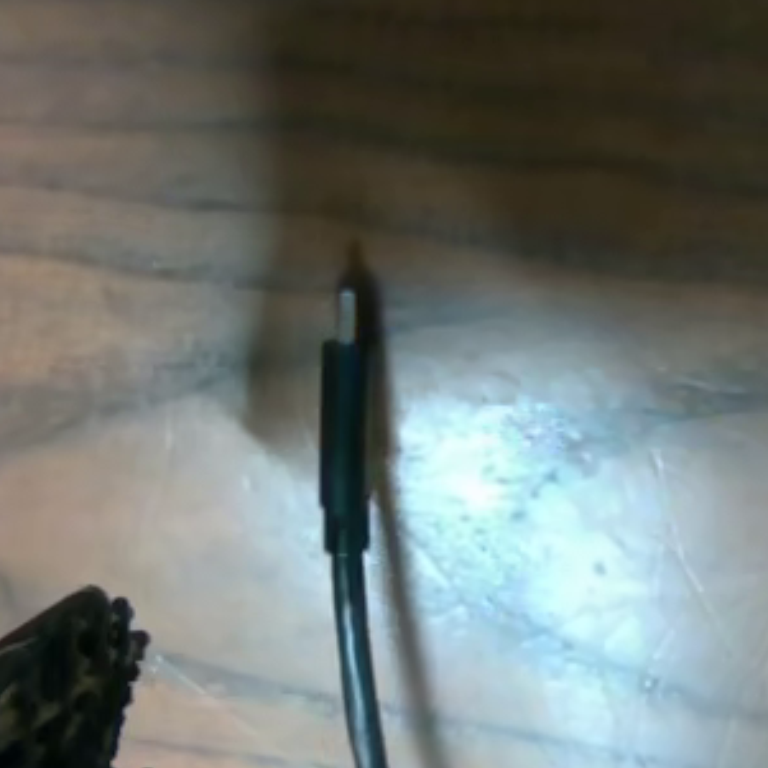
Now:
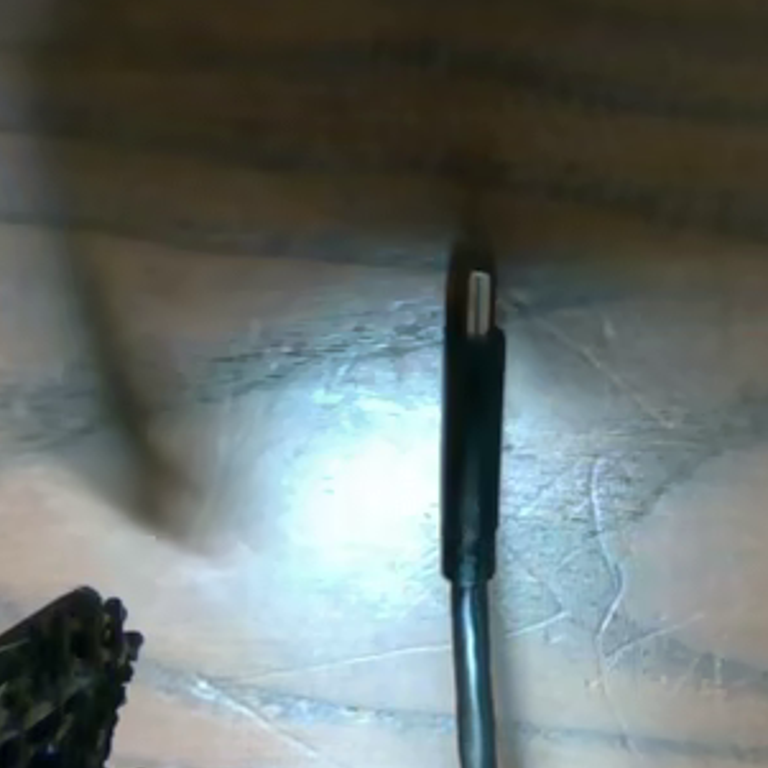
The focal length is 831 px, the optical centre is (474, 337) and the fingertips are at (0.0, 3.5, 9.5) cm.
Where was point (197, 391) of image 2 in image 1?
[146, 393]
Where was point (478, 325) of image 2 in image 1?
[343, 336]
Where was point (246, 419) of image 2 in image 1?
[185, 418]
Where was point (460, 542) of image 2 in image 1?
[333, 517]
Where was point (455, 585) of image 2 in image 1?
[334, 558]
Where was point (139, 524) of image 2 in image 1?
[106, 508]
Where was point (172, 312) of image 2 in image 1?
[125, 326]
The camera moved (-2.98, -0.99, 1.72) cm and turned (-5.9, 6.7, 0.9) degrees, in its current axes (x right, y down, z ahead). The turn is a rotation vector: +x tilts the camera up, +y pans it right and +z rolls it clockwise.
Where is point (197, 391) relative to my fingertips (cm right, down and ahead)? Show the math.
In image 1: (146, 393)
Lens distortion: small
Without the rotation = (146, 393) rotated by (5.9, -6.7, -0.9) degrees = (29, 314)
Shift in x = 29 - 197 = -168 px
Pixels from centre = 29 - 474 = -445 px
Depth = (focal length * move right - pixels from centre * move ahead) / shift = (831 * (-2.98) - (-445) * 1.72) / (-168) = (-2476.38 - (-765.4)) / (-168) = -1710.98 / (-168) = 10.2 cm
Right of the camera = (x - centre x) * depth / focal length = (197 - 474) * 10.2 / 831 = -3.4 cm
Down from the camera = (y - centre y) * depth / focal length = (391 - 337) * 10.2 / 831 = 0.7 cm
Offset = (right, down, depth) - fingertips = (-3.4, 0.7, 10.2) - (0.0, 3.5, 9.5) = (-3.4, -2.8, 0.7) cm
Between the fingers? no
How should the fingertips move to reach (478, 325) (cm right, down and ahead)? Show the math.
In image 1: (343, 336)
Lens distortion: small
Without the rotation = (343, 336) rotated by (5.9, -6.7, -0.9) degrees = (239, 252)
Shift in x = 239 - 478 = -239 px
Pixels from centre = 239 - 474 = -235 px
Depth = (focal length * move right - pixels from centre * move ahead) / shift = (831 * (-2.98) - (-235) * 1.72) / (-239) = (-2476.38 - (-404.2)) / (-239) = -2072.18 / (-239) = 8.7 cm
Right of the camera = (x - centre x) * depth / focal length = (478 - 474) * 8.7 / 831 = 0.0 cm
Down from the camera = (y - centre y) * depth / focal length = (325 - 337) * 8.7 / 831 = -0.1 cm
Offset = (right, down, depth) - fingertips = (0.0, -0.1, 8.7) - (0.0, 3.5, 9.5) = (0.0, -3.6, -0.8) cm
Between the fingers? no
